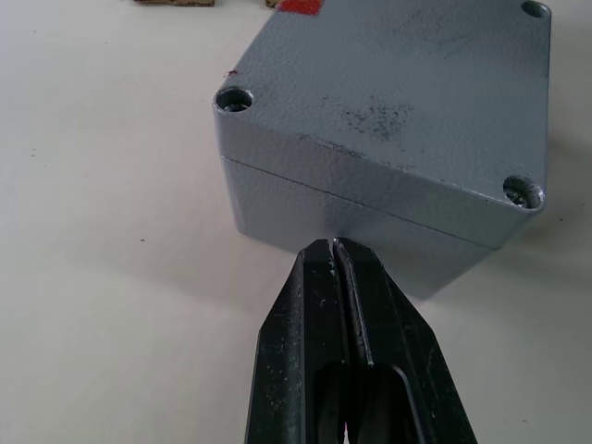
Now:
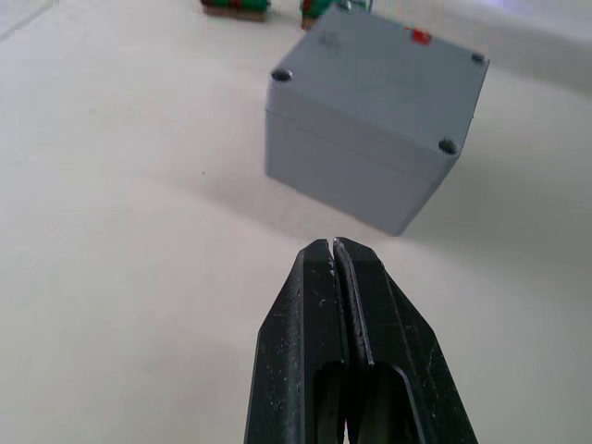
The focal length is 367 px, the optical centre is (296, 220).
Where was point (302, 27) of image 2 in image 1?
[268, 3]
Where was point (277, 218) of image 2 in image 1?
[254, 296]
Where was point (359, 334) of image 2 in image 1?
on the gripper
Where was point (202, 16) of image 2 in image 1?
[130, 8]
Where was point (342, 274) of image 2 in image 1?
on the gripper
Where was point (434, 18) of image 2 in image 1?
out of view
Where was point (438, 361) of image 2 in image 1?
on the gripper
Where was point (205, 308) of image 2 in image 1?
out of view
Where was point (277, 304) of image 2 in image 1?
on the gripper
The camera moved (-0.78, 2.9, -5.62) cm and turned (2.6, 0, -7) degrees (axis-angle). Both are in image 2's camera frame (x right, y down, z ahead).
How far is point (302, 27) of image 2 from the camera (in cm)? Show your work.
Match in image 1: (268, 3)
Lens distortion: small
Without the rotation = (268, 3) rotated by (-2.6, 0, 7) degrees = (294, 23)
Parallax in x = 294 - 302 = -8 px, too small to triangulate
Depth by eye ~ 25.2 cm
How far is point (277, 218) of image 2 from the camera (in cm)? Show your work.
Match in image 1: (254, 296)
Lens distortion: small
Without the rotation = (254, 296) rotated by (-2.6, 0, 7) degrees = (244, 308)
Parallax in y = 308 - 218 = 90 px
Pixels from centre = 308 - 220 = 88 px
Depth = (focal length * move down - pixels from centre * move ahead) / parallax = (367 * 2.9 - 88 * (-5.62)) / 90 = (1064.3 - (-494.56)) / 90 = 1558.86 / 90 = 17.3 cm
